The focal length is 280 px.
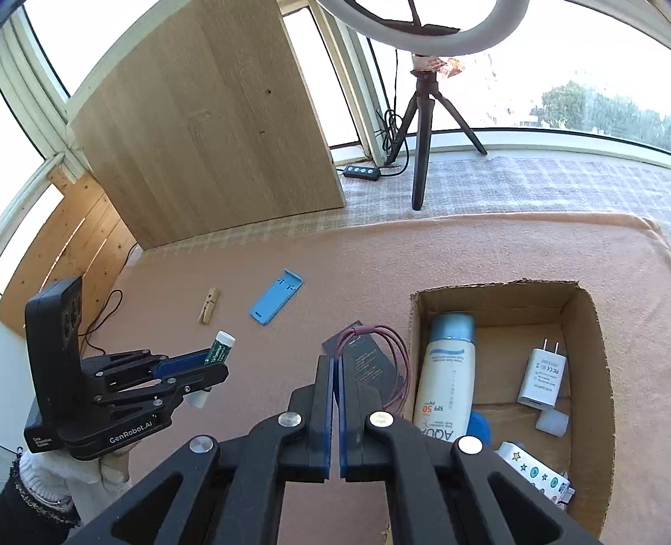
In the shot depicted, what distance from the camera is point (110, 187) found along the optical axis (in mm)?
497

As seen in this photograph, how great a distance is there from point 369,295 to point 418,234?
0.355 feet

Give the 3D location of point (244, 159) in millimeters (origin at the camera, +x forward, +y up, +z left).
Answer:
(415, 182, 144)

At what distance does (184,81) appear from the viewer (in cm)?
32.3

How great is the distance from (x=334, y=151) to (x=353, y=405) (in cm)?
52.9

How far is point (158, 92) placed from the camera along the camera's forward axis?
33.6 centimetres

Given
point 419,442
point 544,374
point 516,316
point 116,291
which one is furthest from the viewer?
point 116,291

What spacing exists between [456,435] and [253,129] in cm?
44.6

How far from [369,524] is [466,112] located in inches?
24.39

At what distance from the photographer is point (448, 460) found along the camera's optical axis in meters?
0.060

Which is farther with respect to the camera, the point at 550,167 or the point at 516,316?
the point at 550,167

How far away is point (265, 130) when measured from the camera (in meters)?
0.375

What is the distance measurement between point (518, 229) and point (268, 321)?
0.348 meters

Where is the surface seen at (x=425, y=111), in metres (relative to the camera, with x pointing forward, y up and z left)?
(0.325, 0.219, -0.120)

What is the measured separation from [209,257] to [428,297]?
1.328 ft

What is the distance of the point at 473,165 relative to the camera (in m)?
0.417

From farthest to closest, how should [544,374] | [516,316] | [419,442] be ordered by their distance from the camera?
[516,316], [544,374], [419,442]

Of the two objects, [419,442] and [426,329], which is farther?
[426,329]

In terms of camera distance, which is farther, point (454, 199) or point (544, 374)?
point (454, 199)

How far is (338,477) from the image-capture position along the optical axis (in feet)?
0.710

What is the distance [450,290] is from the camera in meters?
0.230

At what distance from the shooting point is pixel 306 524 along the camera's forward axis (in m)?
0.191

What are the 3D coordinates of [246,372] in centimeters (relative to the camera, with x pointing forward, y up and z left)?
(31.9, -12.1, 10.8)
